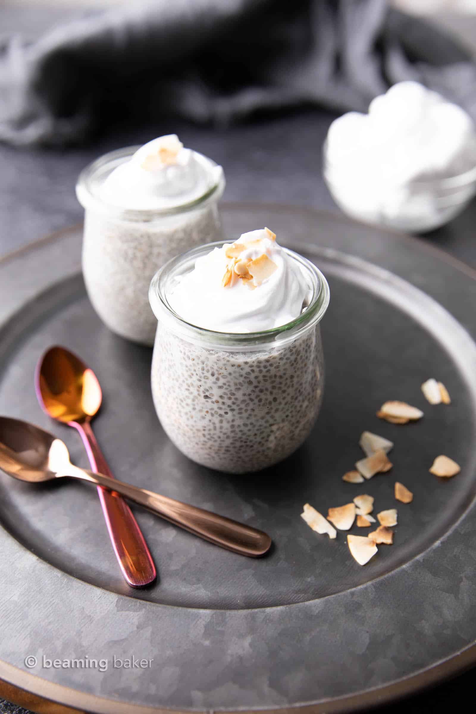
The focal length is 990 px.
Of the two, the copper spoon at x=78, y=411 and the whipped cream swirl at x=242, y=287, the farther is the copper spoon.
From one end to the other, the whipped cream swirl at x=242, y=287 is roughly 5.0 centimetres.
The real width of the second jar of pudding at x=235, y=362 is roughly 6.3 centimetres.
